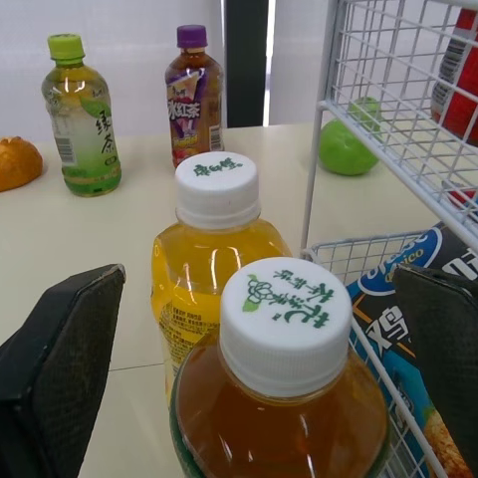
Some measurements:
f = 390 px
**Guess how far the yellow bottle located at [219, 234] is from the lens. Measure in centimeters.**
Approximately 13.8 centimeters

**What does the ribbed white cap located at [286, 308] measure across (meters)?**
Approximately 0.028 meters

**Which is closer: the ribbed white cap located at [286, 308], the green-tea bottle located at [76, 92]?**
The ribbed white cap

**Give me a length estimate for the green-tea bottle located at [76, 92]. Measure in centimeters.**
Approximately 15.8 centimeters

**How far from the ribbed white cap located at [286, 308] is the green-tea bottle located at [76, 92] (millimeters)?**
Approximately 366 millimeters

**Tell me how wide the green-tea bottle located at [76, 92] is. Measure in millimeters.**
Approximately 59 millimeters

